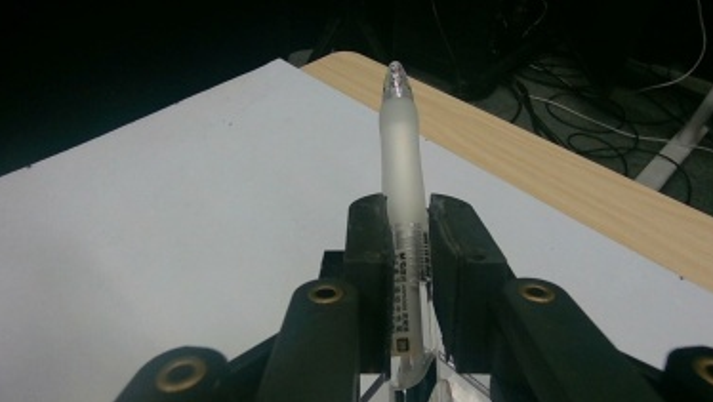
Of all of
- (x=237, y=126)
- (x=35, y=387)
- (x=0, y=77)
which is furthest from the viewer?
(x=0, y=77)

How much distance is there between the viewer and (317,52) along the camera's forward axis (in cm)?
128.4

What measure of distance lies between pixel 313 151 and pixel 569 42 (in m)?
1.67

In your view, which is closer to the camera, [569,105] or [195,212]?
[195,212]

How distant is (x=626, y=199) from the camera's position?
12.58 inches

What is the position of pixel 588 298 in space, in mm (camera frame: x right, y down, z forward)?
(137, 58, 239)

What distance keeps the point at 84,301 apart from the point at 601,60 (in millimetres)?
1641

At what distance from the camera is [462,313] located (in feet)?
0.25

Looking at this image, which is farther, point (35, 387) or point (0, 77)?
point (0, 77)

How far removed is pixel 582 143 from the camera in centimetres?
135.0

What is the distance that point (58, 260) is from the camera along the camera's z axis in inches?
10.73

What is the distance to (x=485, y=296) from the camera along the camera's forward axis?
0.07 metres

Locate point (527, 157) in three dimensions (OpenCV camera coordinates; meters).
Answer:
(0.150, -0.038, 0.358)

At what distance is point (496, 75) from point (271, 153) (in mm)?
1386

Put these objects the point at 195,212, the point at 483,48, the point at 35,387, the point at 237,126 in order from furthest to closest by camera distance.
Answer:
the point at 483,48 > the point at 237,126 > the point at 195,212 > the point at 35,387

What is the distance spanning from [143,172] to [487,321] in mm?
321

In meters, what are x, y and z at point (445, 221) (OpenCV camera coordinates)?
(0.020, 0.005, 0.091)

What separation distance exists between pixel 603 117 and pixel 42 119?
1579mm

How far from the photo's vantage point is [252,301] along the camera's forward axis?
0.25 meters

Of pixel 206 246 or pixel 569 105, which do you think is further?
pixel 569 105

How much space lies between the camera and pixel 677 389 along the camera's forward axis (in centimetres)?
5.4

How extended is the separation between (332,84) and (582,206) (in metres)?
0.26

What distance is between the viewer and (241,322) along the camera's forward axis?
0.778ft
